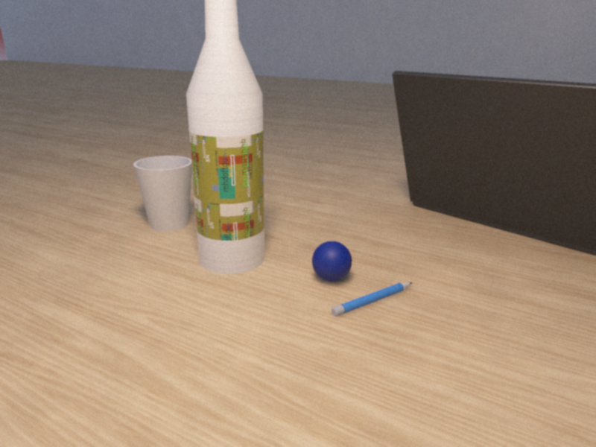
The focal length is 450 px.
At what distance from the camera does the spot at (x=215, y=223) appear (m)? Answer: 0.464
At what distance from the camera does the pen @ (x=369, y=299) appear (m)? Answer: 0.430
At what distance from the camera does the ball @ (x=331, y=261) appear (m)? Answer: 0.450
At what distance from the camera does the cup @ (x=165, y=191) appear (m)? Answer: 0.561
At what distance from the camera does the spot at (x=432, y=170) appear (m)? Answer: 0.624
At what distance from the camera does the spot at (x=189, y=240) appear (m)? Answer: 0.565
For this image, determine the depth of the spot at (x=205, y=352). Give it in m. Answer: 0.364
